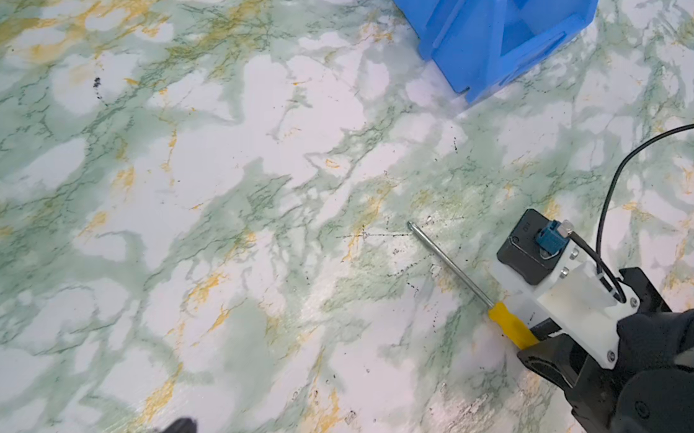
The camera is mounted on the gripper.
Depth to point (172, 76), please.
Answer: around 337 millimeters
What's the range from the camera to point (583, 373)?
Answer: around 238 millimeters
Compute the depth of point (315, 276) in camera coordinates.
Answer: around 323 millimeters
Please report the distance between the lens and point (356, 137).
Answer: around 357 millimeters
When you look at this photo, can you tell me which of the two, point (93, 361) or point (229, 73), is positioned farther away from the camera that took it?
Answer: point (229, 73)
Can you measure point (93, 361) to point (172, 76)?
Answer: around 196 millimeters
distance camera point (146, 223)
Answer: around 311 millimeters
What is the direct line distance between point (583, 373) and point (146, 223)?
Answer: around 302 millimeters
